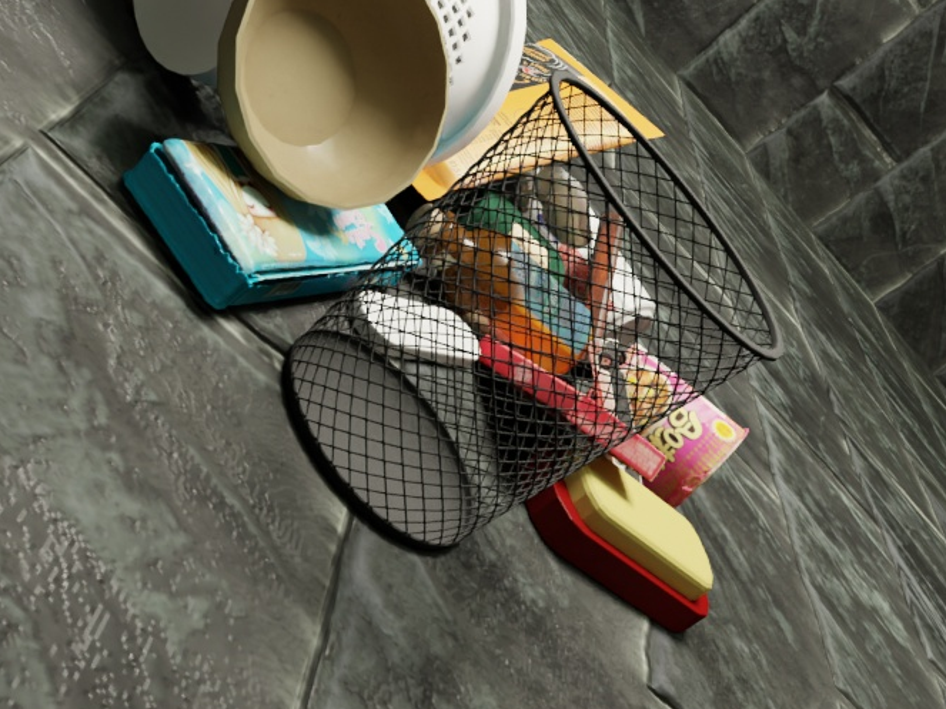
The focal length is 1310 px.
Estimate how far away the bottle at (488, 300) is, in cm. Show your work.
Edge pixels: (426, 204), (581, 359)
Real size parallel to the image plane ≈ 15.8 cm
Size in the image = √((581 - 426)² + (359 - 204)²) = 219 px
Distance from the camera = focal length × real size / size in the image = 1310 × 15.8 / 219 = 94.5 cm
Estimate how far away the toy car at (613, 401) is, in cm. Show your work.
Edge pixels: (604, 336), (618, 462)
Real size parallel to the image plane ≈ 9.2 cm
Size in the image = √((618 - 604)² + (462 - 336)²) = 127 px
Distance from the camera = focal length × real size / size in the image = 1310 × 9.2 / 127 = 94.9 cm
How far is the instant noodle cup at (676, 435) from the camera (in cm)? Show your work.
Edge pixels: (628, 351), (742, 442)
Real size parallel to the image plane ≈ 11.2 cm
Size in the image = √((742 - 628)² + (442 - 351)²) = 146 px
Distance from the camera = focal length × real size / size in the image = 1310 × 11.2 / 146 = 100.5 cm
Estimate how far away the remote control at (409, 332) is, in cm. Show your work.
Edge pixels: (355, 317), (479, 341)
Real size parallel to the image plane ≈ 8.2 cm
Size in the image = √((479 - 355)² + (341 - 317)²) = 126 px
Distance from the camera = focal length × real size / size in the image = 1310 × 8.2 / 126 = 85.3 cm
